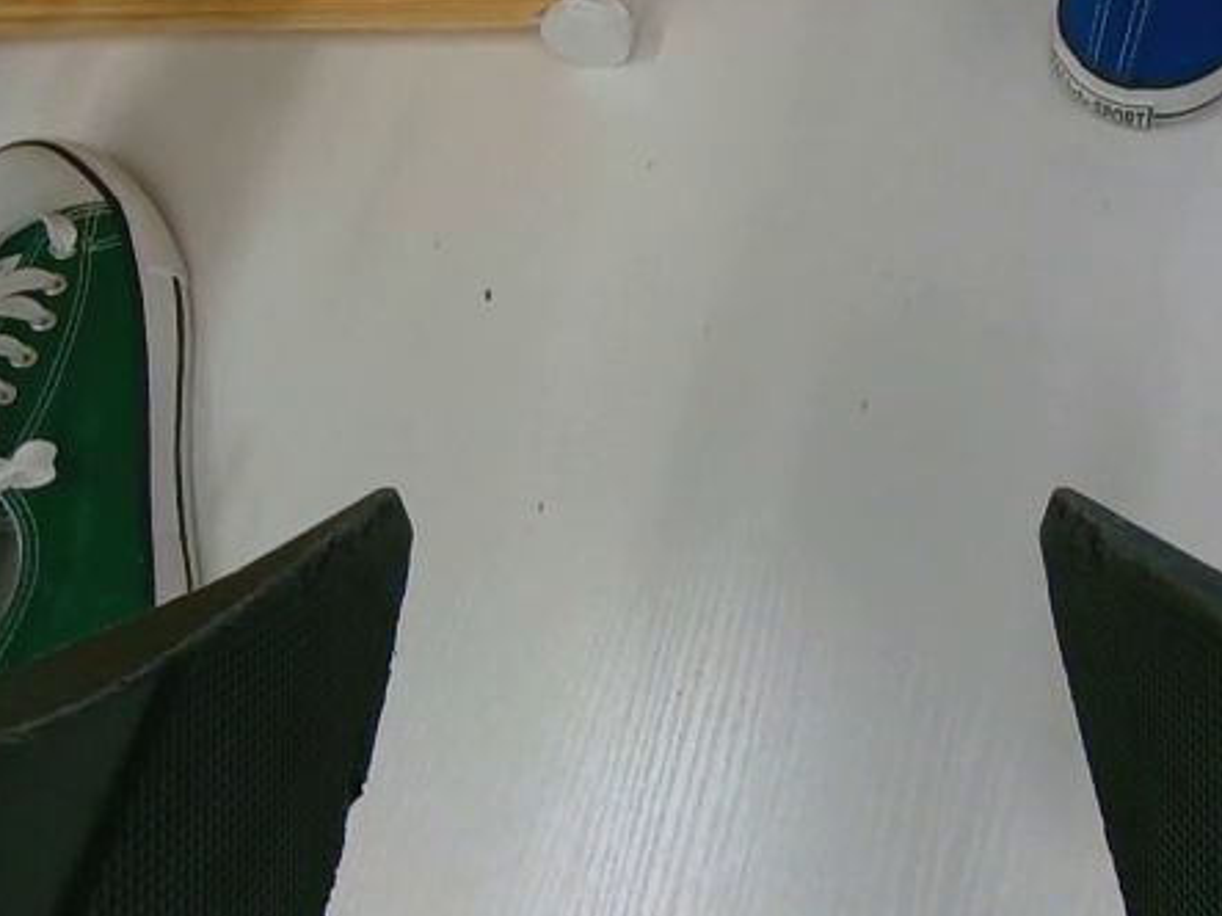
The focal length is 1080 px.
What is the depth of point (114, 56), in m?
0.523
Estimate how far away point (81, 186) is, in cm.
45.0
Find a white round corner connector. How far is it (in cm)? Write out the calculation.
Position in the image: (588, 26)
Opposite edges: (542, 28), (633, 28)
Span in pixels = 633 - 542 = 91 px
True span ≈ 3.7 cm
Distance = focal length · true span / span in pixels = 1080 · 3.7 / 91 = 43.9 cm
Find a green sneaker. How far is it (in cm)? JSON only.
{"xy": [51, 406], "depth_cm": 39.4}
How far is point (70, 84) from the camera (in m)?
0.525
